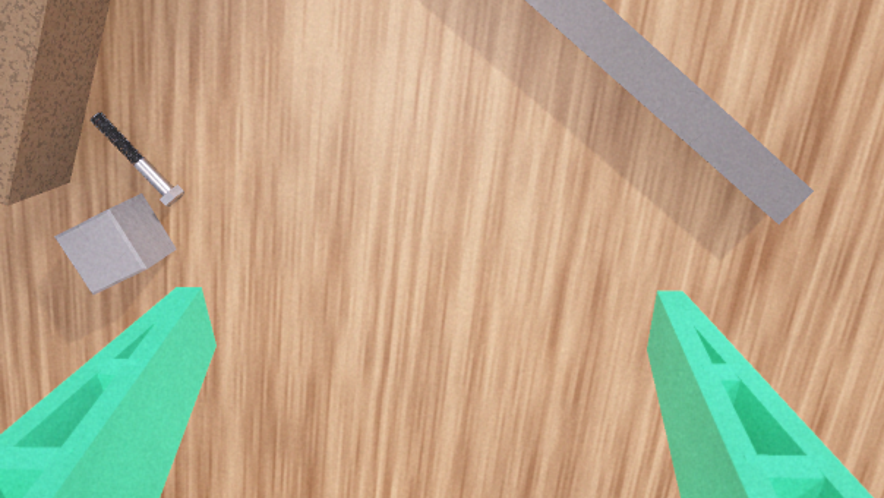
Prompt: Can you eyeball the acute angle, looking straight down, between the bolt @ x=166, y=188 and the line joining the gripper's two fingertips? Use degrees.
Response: around 49°

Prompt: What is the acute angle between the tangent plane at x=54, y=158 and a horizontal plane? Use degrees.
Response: around 90°

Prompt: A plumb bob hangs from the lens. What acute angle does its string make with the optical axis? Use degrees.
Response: around 20°

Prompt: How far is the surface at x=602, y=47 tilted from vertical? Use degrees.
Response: around 90°

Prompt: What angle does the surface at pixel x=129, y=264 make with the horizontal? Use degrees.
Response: around 2°

